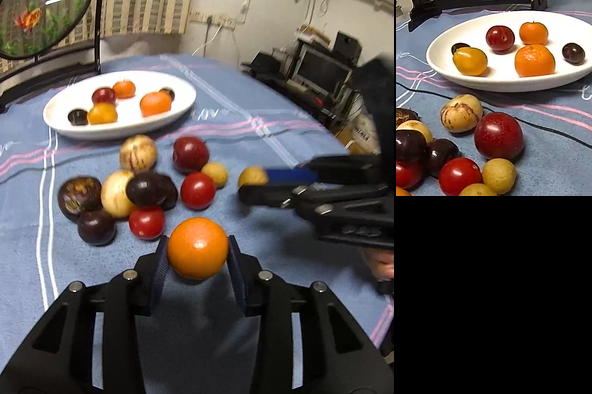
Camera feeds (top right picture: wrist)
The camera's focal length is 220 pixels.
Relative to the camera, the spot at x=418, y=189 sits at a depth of 16.6 cm.
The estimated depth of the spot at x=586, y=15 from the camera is 42.1 cm.
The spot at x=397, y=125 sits 20.8 cm from the camera.
